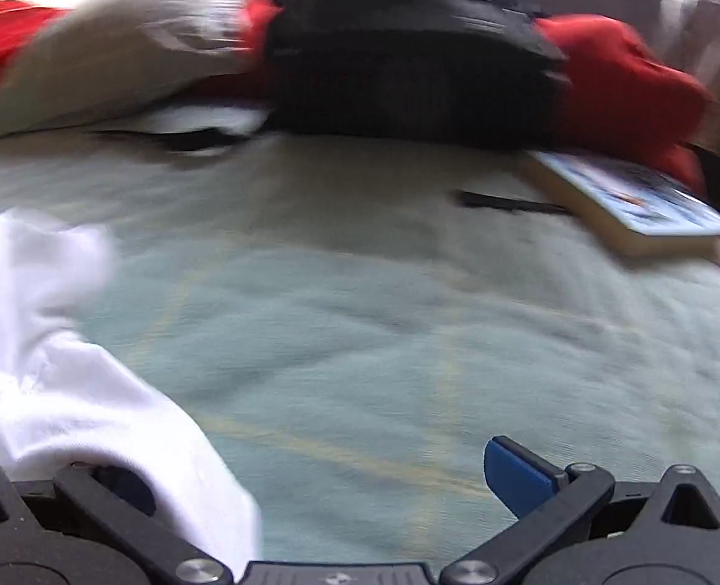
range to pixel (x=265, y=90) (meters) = 0.550
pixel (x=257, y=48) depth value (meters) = 0.506
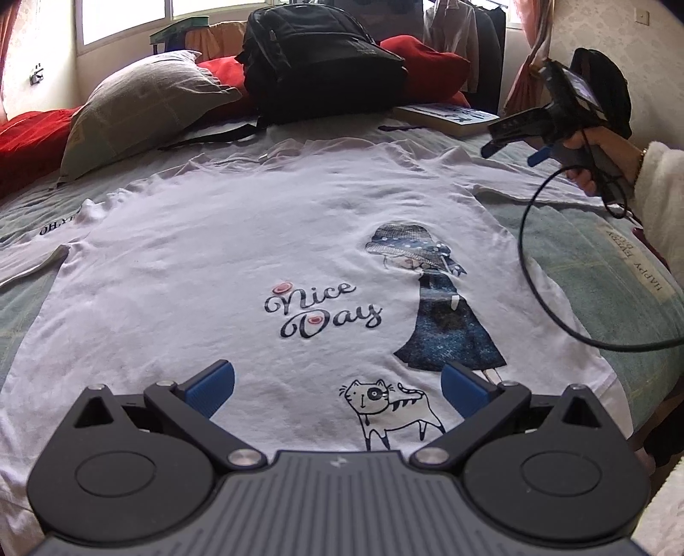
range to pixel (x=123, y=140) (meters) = 0.503
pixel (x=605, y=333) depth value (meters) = 0.202
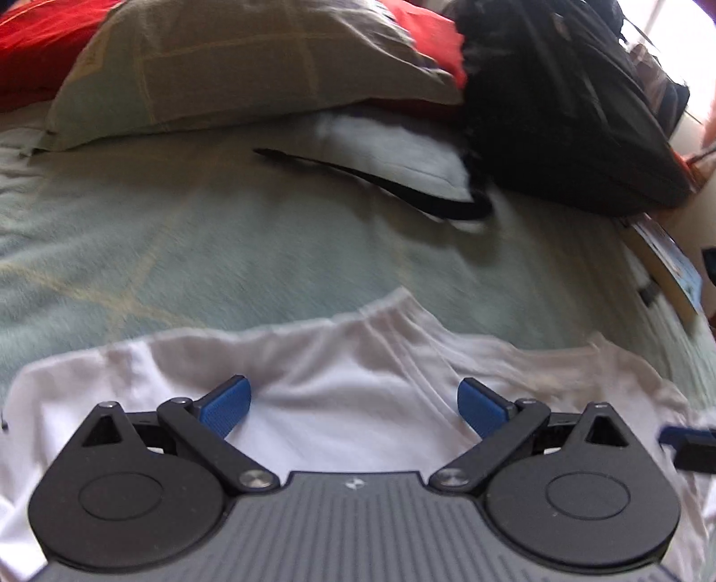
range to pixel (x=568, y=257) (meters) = 0.279
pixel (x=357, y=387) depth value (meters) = 0.156
